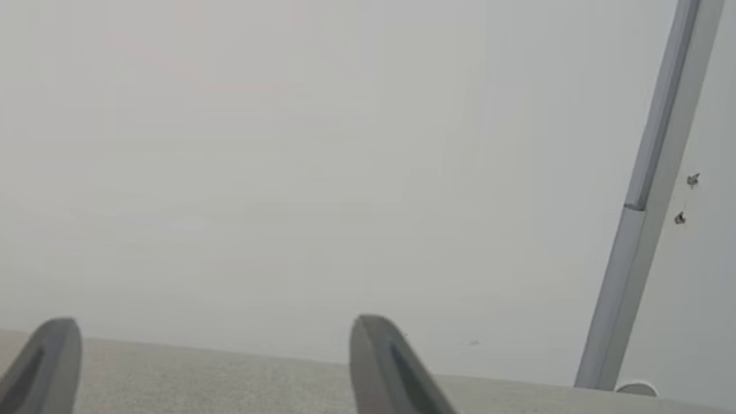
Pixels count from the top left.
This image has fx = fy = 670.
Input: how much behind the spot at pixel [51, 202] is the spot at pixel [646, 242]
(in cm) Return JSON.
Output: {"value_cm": 14.2}
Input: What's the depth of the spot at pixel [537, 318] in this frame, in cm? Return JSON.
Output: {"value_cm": 65.9}
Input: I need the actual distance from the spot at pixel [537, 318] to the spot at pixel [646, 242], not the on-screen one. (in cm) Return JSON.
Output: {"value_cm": 12.6}
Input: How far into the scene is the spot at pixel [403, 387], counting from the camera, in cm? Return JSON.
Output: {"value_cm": 9.0}
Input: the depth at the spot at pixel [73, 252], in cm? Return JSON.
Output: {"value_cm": 56.7}
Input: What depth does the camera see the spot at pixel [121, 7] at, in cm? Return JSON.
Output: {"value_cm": 50.7}
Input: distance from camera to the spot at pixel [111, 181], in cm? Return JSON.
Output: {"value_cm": 55.3}
